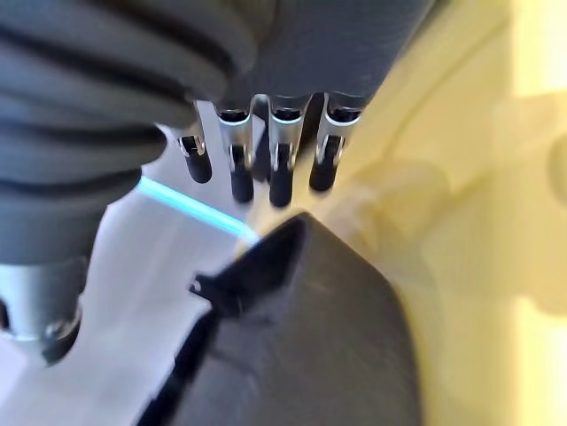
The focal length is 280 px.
Prompt: The spot at pixel (x=49, y=357) to the spot at pixel (x=453, y=341), how far?
A. 270 millimeters B. 389 millimeters C. 187 millimeters D. 130 millimeters
Response: C. 187 millimeters

Prompt: The spot at pixel (x=444, y=194) to the spot at pixel (x=300, y=361), how far?
A. 55 millimeters B. 85 millimeters C. 36 millimeters D. 131 millimeters
Response: D. 131 millimeters

Prompt: The spot at pixel (x=544, y=29) to the spot at pixel (x=363, y=267), how far?
A. 170 millimeters B. 241 millimeters C. 342 millimeters
Response: A. 170 millimeters

Prompt: Report the depth value at the spot at pixel (x=453, y=341).
A. 288 millimeters B. 1345 millimeters C. 622 millimeters D. 133 millimeters
Response: D. 133 millimeters

Prompt: What's the distance to the spot at pixel (x=300, y=361) from the camera position?
A. 25 millimeters B. 55 millimeters C. 121 millimeters D. 265 millimeters
Response: C. 121 millimeters

Prompt: Looking at this photo, what's the depth of the spot at pixel (x=544, y=29)?
A. 82 millimeters B. 289 millimeters C. 154 millimeters D. 44 millimeters
Response: C. 154 millimeters

